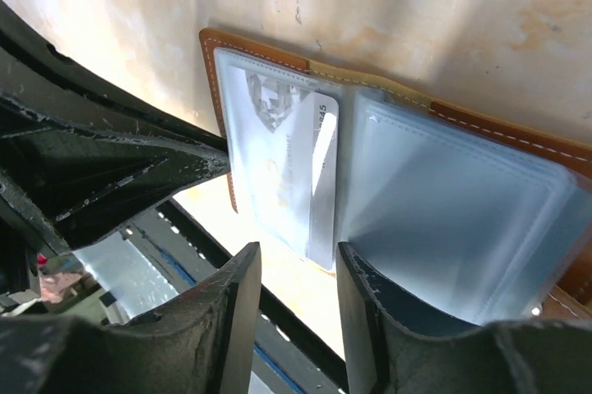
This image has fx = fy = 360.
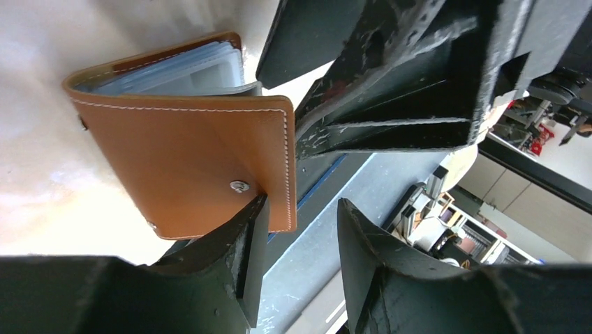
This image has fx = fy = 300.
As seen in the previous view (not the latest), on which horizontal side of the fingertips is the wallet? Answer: Right
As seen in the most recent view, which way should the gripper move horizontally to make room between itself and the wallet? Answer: Right
